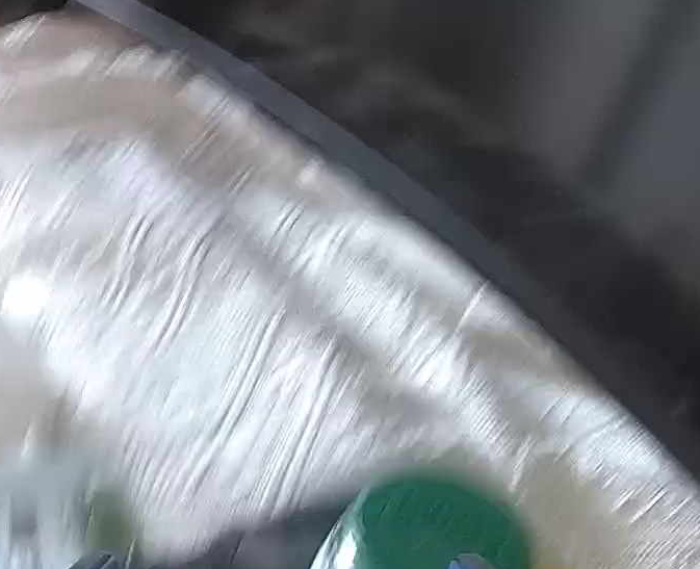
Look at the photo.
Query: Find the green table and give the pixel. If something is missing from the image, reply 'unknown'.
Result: unknown
Query: Can you see a green-lidded jar? Write 1 for yes and 0 for no.
Result: 1
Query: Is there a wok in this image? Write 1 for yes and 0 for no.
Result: 0
Query: Need depth of pixel (235, 542) from the camera. Tell me briefly.
Result: Its depth is about 0.272 meters.
